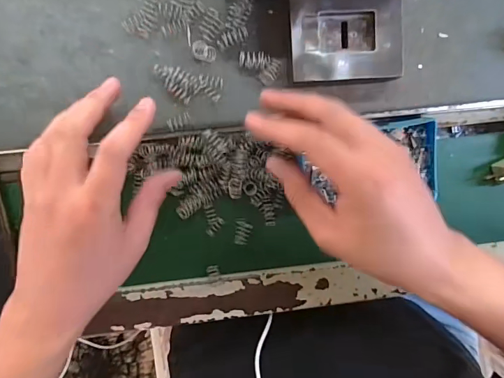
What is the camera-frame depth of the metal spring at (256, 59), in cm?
30.4
